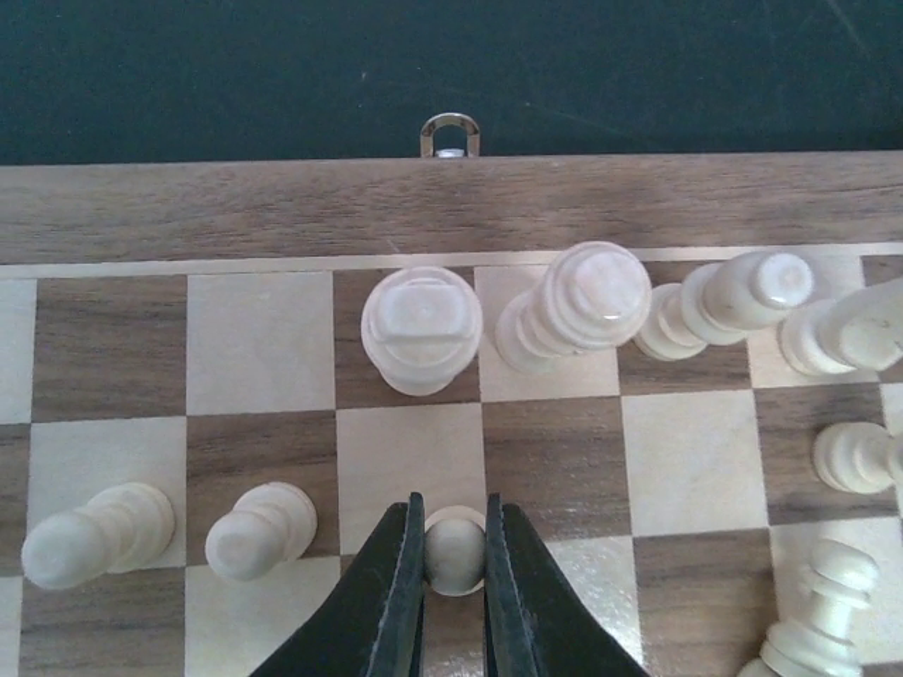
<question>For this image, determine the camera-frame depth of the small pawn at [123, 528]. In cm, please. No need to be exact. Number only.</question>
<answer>10</answer>
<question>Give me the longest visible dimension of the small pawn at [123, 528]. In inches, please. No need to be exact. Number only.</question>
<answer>1</answer>
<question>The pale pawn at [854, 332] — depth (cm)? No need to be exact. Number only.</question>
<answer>10</answer>
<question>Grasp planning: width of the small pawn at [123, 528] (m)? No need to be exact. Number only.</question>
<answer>0.01</answer>
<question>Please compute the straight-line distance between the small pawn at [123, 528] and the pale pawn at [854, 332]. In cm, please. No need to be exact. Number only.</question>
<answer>14</answer>
